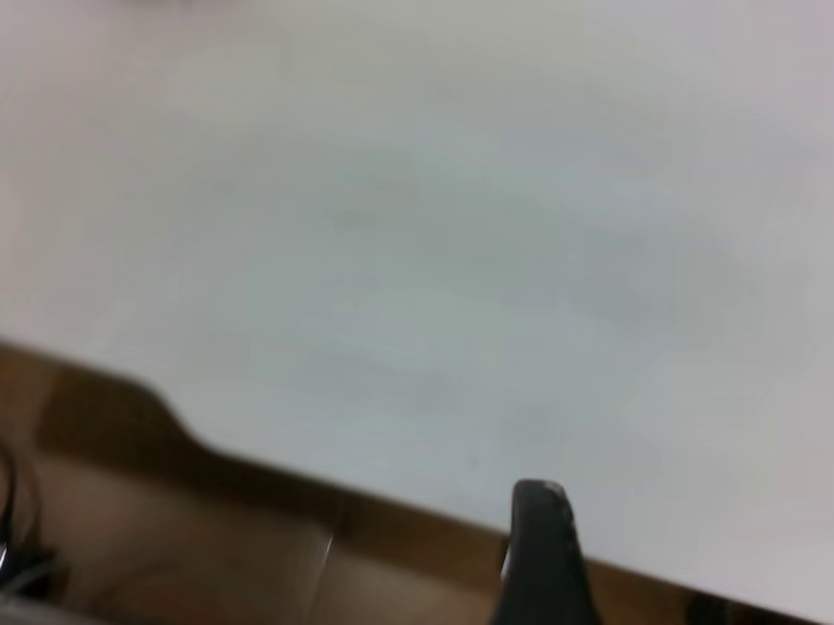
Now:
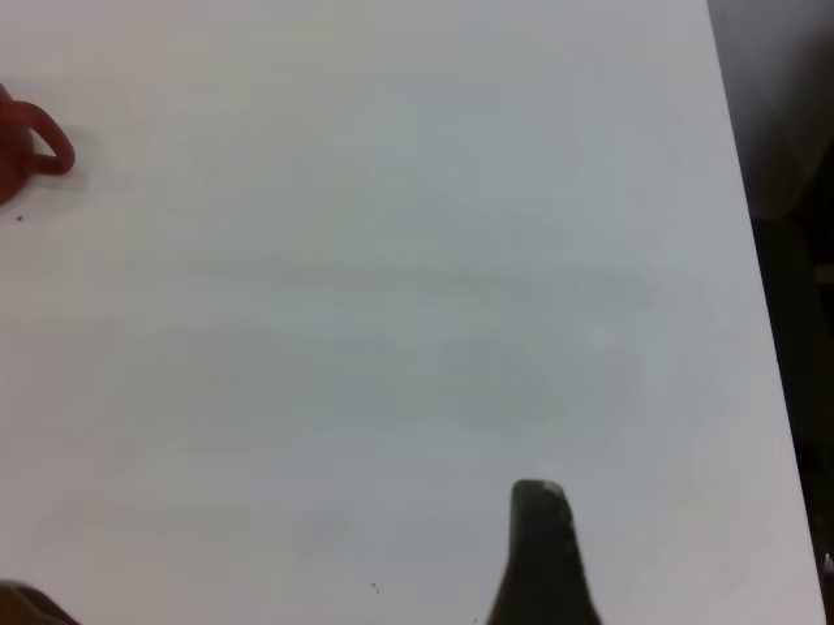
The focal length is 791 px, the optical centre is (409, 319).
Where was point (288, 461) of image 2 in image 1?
[404, 324]
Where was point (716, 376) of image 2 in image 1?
out of view
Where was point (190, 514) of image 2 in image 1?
[303, 357]
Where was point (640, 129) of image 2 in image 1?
out of view
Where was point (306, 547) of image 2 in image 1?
[409, 411]
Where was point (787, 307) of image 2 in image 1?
out of view
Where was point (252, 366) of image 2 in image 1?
[382, 220]
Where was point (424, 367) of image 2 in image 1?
[558, 255]
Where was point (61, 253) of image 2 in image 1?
[209, 65]
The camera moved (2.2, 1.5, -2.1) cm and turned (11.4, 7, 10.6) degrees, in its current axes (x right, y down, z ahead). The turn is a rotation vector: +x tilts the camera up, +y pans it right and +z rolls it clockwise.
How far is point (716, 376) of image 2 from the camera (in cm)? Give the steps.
Same point in image 1: out of view, so can't triangulate
Depth by eye ≈ 51.4 cm
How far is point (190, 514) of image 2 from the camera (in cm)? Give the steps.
Same point in image 1: (303, 357)
Lens distortion: small
With the camera's turn undone = (303, 357) rotated by (-11.4, -7, -10.6) degrees = (222, 550)
Parallax in y = 550 − 514 = 36 px
Pixels from centre = 550 − 319 = 231 px
Depth = (focal length × move down − pixels from centre × move ahead) / parallax = (791 × 1.5 − 231 × (-2.1)) / 36 = (1186.5 − (-485.1)) / 36 = 1671.6 / 36 = 46.4 cm
